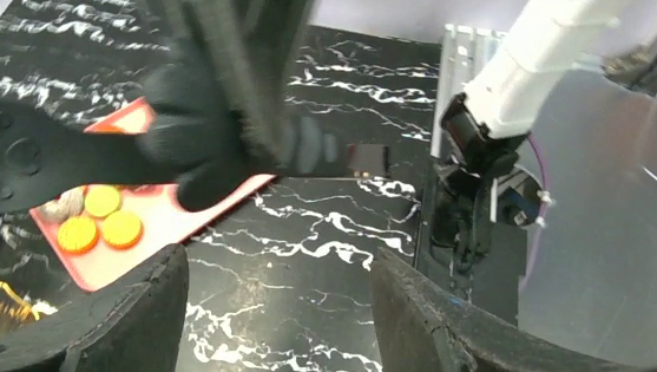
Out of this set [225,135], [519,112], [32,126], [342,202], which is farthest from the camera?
[342,202]

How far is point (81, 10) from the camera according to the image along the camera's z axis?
2.629 ft

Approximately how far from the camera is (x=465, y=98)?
0.557 metres

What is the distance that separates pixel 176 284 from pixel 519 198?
605mm

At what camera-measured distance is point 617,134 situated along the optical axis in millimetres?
746

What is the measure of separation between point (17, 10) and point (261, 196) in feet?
1.777

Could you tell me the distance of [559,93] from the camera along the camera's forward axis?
0.779 m

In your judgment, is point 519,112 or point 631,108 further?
point 631,108

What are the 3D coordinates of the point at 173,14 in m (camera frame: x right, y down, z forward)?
(-0.042, -0.046, 0.135)

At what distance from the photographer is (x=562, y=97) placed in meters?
0.775

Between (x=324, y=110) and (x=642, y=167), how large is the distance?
0.435 metres

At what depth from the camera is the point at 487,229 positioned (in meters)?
0.640

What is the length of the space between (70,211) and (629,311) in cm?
66.7

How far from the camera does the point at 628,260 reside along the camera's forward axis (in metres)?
0.643

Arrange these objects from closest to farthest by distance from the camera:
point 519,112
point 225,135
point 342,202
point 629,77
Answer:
point 225,135 → point 519,112 → point 342,202 → point 629,77

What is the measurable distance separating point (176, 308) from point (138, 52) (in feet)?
2.363

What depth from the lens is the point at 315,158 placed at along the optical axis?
0.635ft

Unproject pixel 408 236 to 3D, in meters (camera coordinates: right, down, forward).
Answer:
(0.096, 0.062, 0.635)

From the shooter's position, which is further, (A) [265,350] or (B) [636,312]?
(B) [636,312]

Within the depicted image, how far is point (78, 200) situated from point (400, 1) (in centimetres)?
55.1

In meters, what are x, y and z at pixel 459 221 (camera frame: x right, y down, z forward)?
(0.158, 0.043, 0.637)

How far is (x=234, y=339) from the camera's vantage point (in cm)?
55.0

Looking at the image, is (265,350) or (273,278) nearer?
(265,350)
